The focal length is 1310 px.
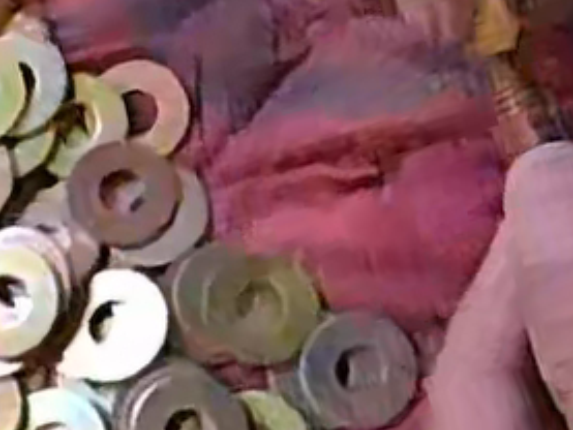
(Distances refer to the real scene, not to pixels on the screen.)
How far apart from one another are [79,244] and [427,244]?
0.251 feet

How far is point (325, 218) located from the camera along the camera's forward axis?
11.55 inches

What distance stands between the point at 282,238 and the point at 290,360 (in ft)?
0.089

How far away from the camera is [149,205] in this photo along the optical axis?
0.967ft

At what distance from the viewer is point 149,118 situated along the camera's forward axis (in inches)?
11.84

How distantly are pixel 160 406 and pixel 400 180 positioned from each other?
73 mm

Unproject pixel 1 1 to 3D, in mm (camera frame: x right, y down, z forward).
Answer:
(-68, -51, 307)

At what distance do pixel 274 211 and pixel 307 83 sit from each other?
0.031 meters

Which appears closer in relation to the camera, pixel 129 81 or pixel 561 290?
pixel 561 290

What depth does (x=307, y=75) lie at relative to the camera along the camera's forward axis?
0.991 ft

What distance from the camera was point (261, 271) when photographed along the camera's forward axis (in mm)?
286

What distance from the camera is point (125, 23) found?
308 millimetres

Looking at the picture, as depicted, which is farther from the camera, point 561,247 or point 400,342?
point 400,342

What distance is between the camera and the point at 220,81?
304 mm

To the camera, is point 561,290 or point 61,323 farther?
point 61,323

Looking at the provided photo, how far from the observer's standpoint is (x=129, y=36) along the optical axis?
30.7 centimetres

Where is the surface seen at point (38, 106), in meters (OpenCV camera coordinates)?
(-0.057, -0.025, 0.297)

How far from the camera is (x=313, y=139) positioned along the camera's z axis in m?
0.297

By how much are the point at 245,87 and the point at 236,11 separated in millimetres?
21

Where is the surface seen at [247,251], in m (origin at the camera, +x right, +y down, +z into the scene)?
(-0.009, 0.008, 0.291)

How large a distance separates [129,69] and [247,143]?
3.3cm
